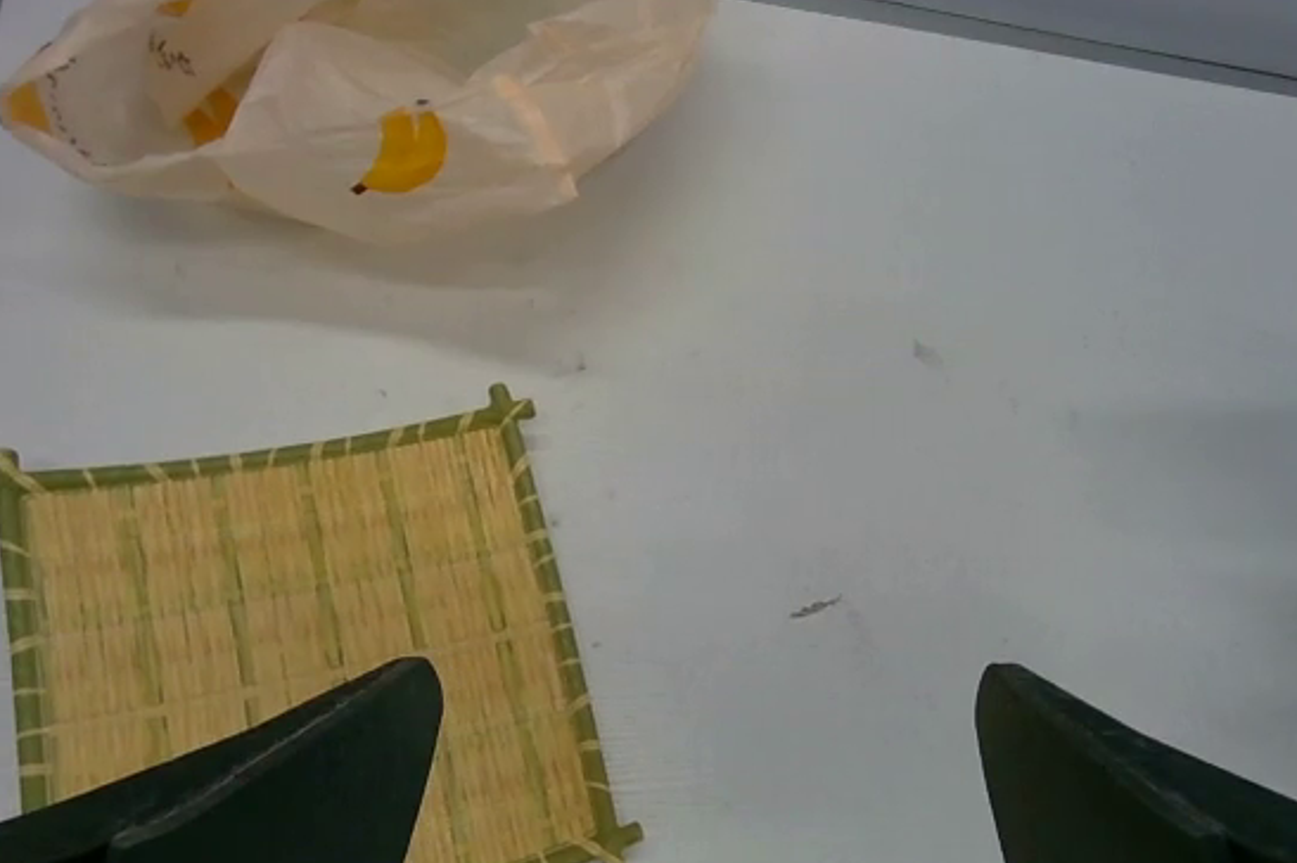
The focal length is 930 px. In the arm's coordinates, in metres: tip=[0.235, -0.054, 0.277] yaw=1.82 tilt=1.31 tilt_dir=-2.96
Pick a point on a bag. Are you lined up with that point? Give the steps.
Bag: pixel (352, 86)
Where the gripper would land, going straight down: (580, 858)
Offset right in the picture ≈ -0.124 m
Offset up in the picture ≈ 0.293 m
Picture right, in the arm's axes = (cos(yaw), sin(yaw)) = (cos(1.82), sin(1.82)) = (-0.247, 0.969)
Picture up, in the arm's axes = (-sin(yaw), cos(yaw)) = (-0.969, -0.247)
Move = offset right × picture right + offset up × picture up = -0.124 × (-0.247, 0.969) + 0.293 × (-0.969, -0.247) = (-0.253, -0.193) m
Target = tip + move = (0.235, -0.054) + (-0.253, -0.193) = (-0.018, -0.247) m
Distance to move = √((-0.253)² + (-0.193)²) = 0.318 m
Lined up (within 0.02 m)? 0.318 ≥ 0.02, so no
